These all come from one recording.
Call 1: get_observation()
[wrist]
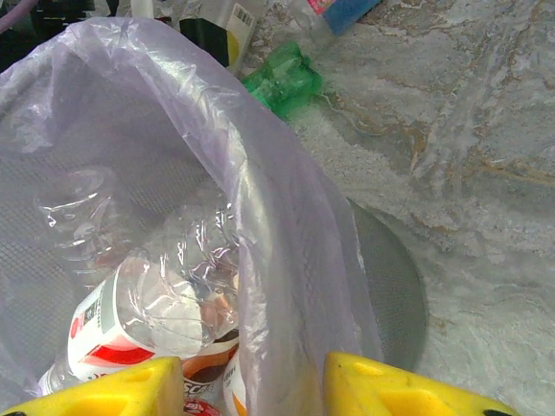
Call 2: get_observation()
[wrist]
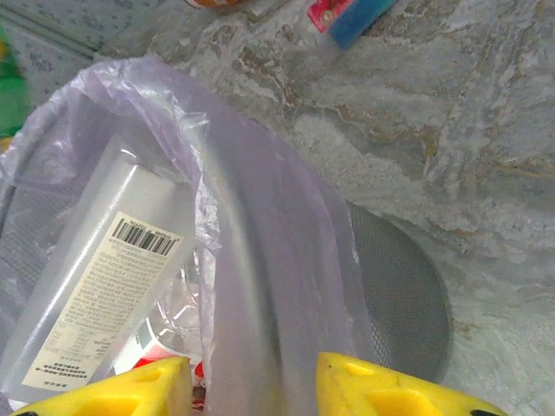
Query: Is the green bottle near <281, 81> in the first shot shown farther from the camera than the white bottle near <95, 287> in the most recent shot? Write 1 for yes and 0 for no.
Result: 1
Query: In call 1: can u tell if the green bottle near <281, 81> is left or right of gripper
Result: Right.
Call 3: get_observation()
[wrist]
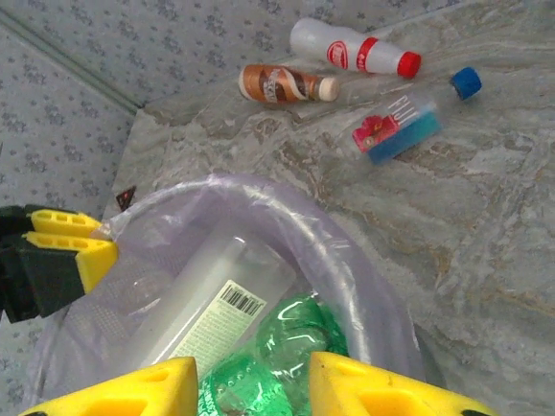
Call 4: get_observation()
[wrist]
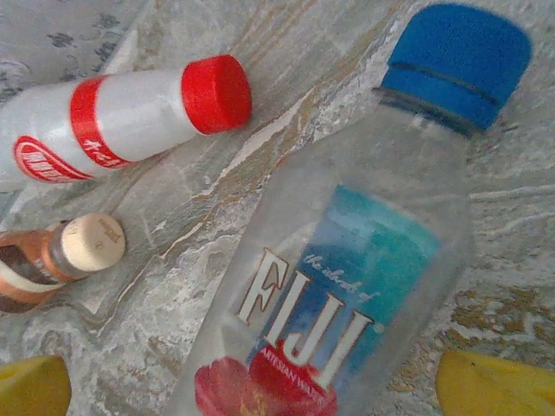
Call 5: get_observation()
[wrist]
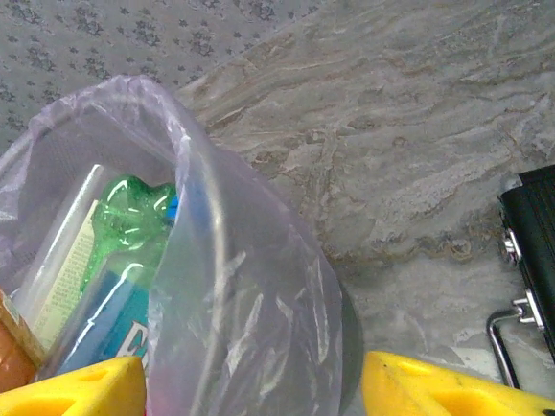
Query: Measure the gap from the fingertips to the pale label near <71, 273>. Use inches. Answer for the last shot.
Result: 7 inches.
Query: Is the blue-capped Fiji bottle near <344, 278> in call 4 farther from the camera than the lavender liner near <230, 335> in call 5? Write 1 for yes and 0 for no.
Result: 0
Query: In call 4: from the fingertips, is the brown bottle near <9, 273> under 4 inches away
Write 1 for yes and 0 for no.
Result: 0
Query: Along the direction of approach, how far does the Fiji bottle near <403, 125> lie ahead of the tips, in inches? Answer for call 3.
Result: 14 inches.
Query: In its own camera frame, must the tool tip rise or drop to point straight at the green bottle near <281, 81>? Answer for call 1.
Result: Up.
